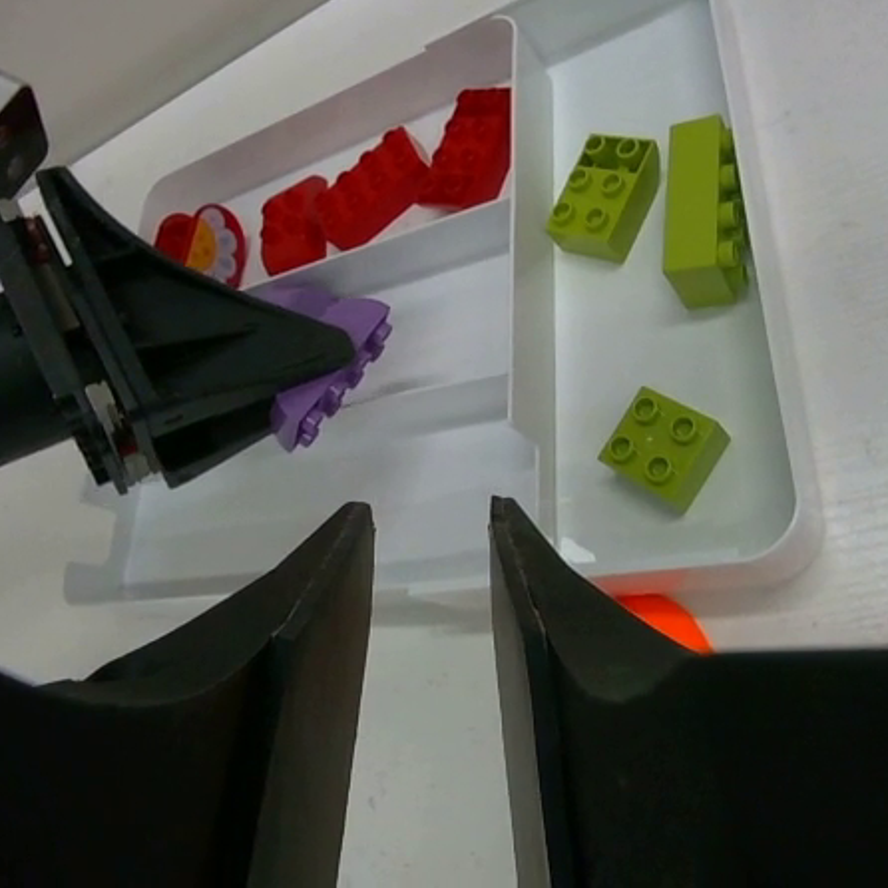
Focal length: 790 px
Q: how far the lego at column 606, row 200 from gripper fingers
[cm] Return JSON.
A: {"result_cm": 21.0}
Q: Determine if the end effector, advanced 6 cm along its pointing direction, would still be short of the yellow-green brick at column 703, row 265. Return JSON.
A: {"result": true}
Q: find the forward offset of the white plastic tray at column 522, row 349 from the fingertips along the approach axis
[cm] Return JSON.
A: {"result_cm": 13.3}
Q: Lateral shift needed to align the end effector with the yellow-green brick at column 703, row 265 in cm? Return JSON. Positive means right.
A: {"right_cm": 9.2}
Q: left or right for the white plastic tray
Return JSON.
A: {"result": "right"}
